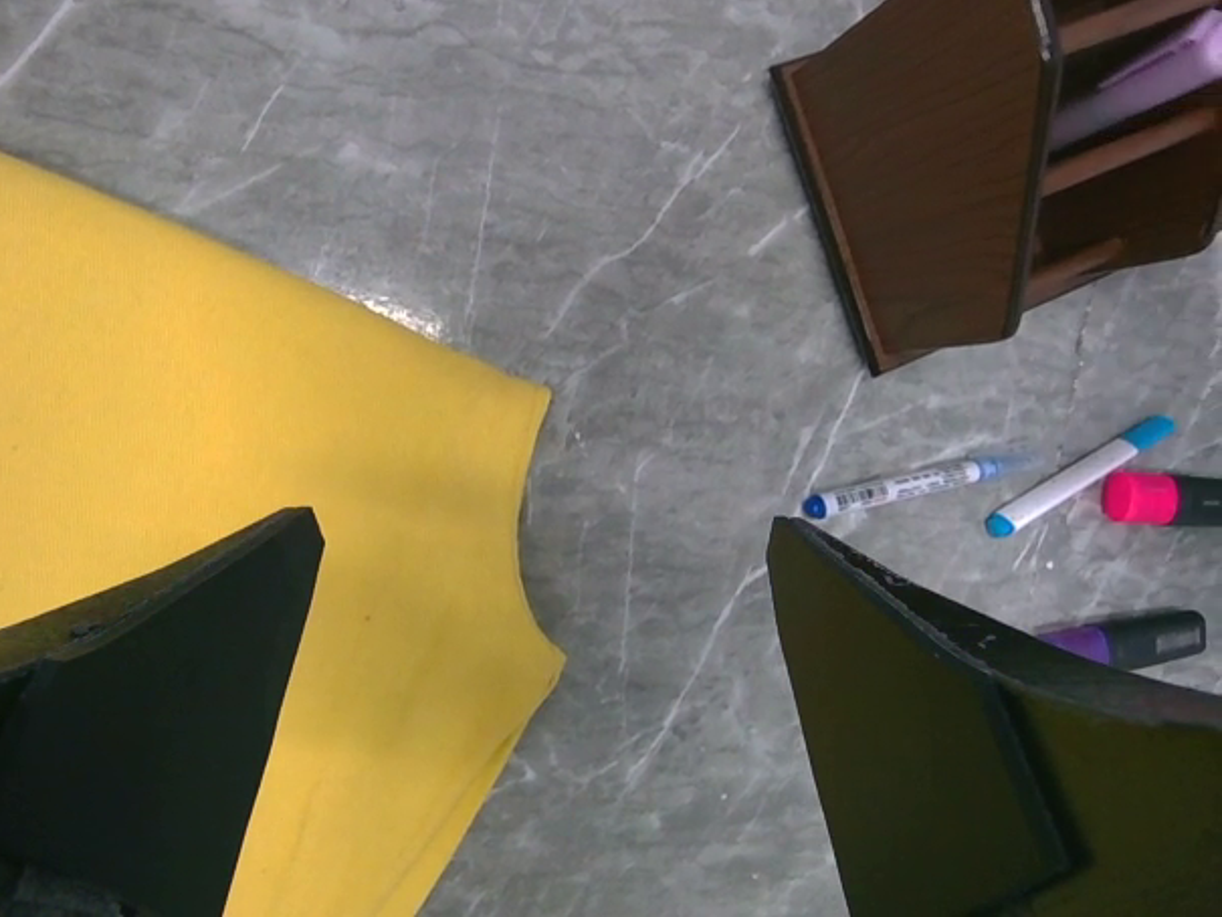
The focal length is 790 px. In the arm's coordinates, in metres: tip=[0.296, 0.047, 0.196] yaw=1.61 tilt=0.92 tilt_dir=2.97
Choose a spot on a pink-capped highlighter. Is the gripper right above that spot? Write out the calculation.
Pink-capped highlighter: at (1178, 67)
Where the gripper would land: (453, 487)
Offset right in the image ≈ 0.232 m
Offset up in the image ≈ 0.148 m
Image right, in the arm's axes = (cos(yaw), sin(yaw)) = (cos(1.61), sin(1.61)) = (-0.039, 0.999)
Image up, in the arm's axes = (-sin(yaw), cos(yaw)) = (-0.999, -0.039)
Move = offset right * image right + offset up * image up = 0.232 * (-0.039, 0.999) + 0.148 * (-0.999, -0.039) = (-0.157, 0.226) m
New position = tip + move = (0.296, 0.047) + (-0.157, 0.226) = (0.139, 0.273) m
Distance to move = sqrt((-0.157)^2 + 0.226^2) = 0.275 m
Lined up (within 0.02 m)? 0.275 >= 0.02, so no
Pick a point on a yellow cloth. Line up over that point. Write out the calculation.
Yellow cloth: at (142, 390)
Where the gripper would land: (453, 487)
Offset right in the image ≈ -0.109 m
Offset up in the image ≈ 0.033 m
Image right, in the arm's axes = (cos(yaw), sin(yaw)) = (cos(1.61), sin(1.61)) = (-0.039, 0.999)
Image up, in the arm's axes = (-sin(yaw), cos(yaw)) = (-0.999, -0.039)
Move = offset right * image right + offset up * image up = -0.109 * (-0.039, 0.999) + 0.033 * (-0.999, -0.039) = (-0.029, -0.110) m
New position = tip + move = (0.296, 0.047) + (-0.029, -0.110) = (0.267, -0.063) m
Distance to move = sqrt((-0.029)^2 + (-0.110)^2) = 0.114 m
Lined up before moving (within 0.02 m)? 0.114 >= 0.02, so no
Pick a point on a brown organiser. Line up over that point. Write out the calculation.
Brown organiser: at (960, 225)
Where the gripper would land: (453, 487)
Offset right in the image ≈ 0.176 m
Offset up in the image ≈ 0.099 m
Image right, in the arm's axes = (cos(yaw), sin(yaw)) = (cos(1.61), sin(1.61)) = (-0.039, 0.999)
Image up, in the arm's axes = (-sin(yaw), cos(yaw)) = (-0.999, -0.039)
Move = offset right * image right + offset up * image up = 0.176 * (-0.039, 0.999) + 0.099 * (-0.999, -0.039) = (-0.106, 0.172) m
New position = tip + move = (0.296, 0.047) + (-0.106, 0.172) = (0.190, 0.219) m
Distance to move = sqrt((-0.106)^2 + 0.172^2) = 0.202 m
Lined up before moving (within 0.02 m)? 0.202 >= 0.02, so no
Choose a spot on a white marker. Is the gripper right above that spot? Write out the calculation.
White marker: at (1097, 463)
Where the gripper would land: (453, 487)
Offset right in the image ≈ 0.332 m
Offset up in the image ≈ 0.011 m
Image right, in the arm's axes = (cos(yaw), sin(yaw)) = (cos(1.61), sin(1.61)) = (-0.039, 0.999)
Image up, in the arm's axes = (-sin(yaw), cos(yaw)) = (-0.999, -0.039)
Move = offset right * image right + offset up * image up = 0.332 * (-0.039, 0.999) + 0.011 * (-0.999, -0.039) = (-0.024, 0.331) m
New position = tip + move = (0.296, 0.047) + (-0.024, 0.331) = (0.272, 0.378) m
Distance to move = sqrt((-0.024)^2 + 0.331^2) = 0.332 m
Lined up (within 0.02 m)? 0.332 >= 0.02, so no
